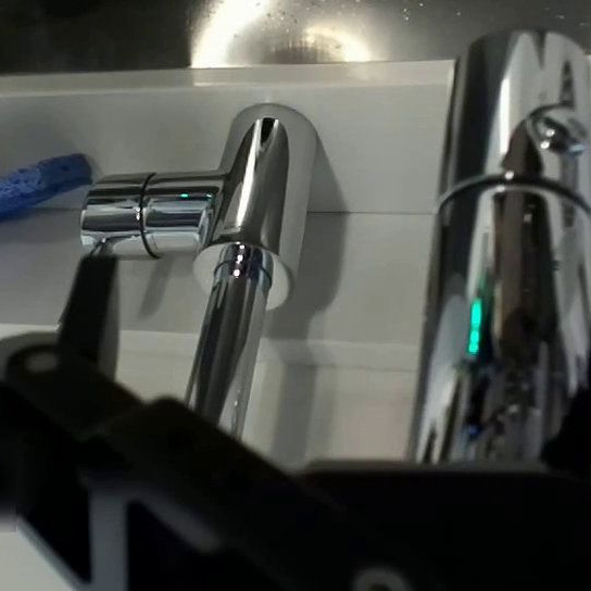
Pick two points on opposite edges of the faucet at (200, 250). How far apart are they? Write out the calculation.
Physical size ≈ 12.2 cm
Edges: (83, 209), (291, 282)
Size in pixels = √((291 - 83)² + (282 - 209)²) = 220 px
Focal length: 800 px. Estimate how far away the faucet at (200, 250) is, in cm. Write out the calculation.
Distance from the camera = focal length · physical size / size in pixels = 800 · 12.2 / 220 = 44.4 cm
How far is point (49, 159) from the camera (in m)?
0.476
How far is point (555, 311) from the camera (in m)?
0.135
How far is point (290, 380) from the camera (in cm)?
44.8
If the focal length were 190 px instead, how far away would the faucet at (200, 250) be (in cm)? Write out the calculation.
Distance from the camera = focal length · physical size / size in pixels = 190 · 12.2 / 220 = 10.5 cm
